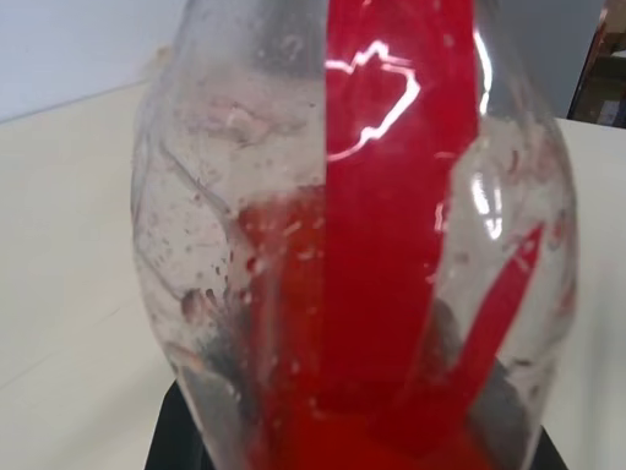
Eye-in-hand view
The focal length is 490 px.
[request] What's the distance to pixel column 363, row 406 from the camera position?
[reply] 0.059 m
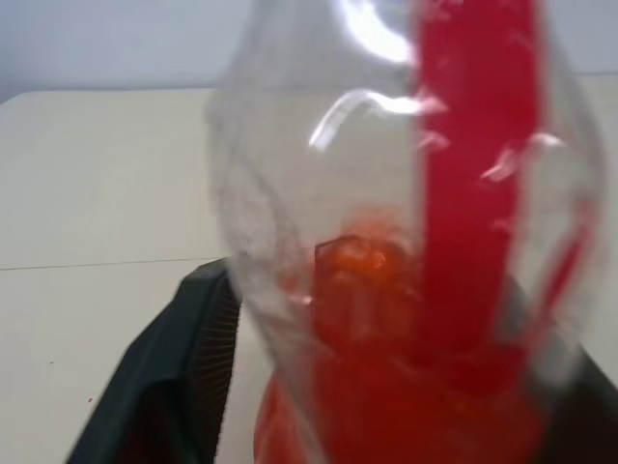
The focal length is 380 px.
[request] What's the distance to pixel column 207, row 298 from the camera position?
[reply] 0.072 m
